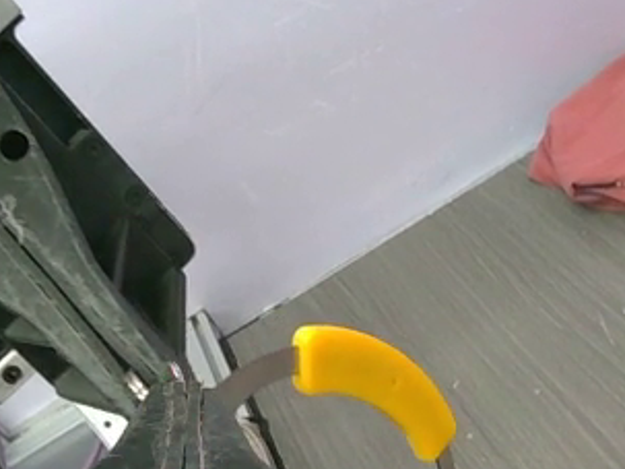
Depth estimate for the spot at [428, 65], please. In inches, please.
That's 34.7 inches.
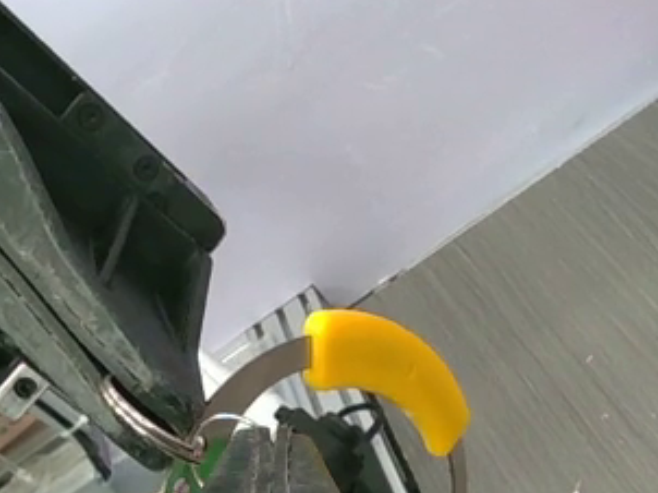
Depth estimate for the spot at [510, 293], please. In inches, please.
That's 30.2 inches.
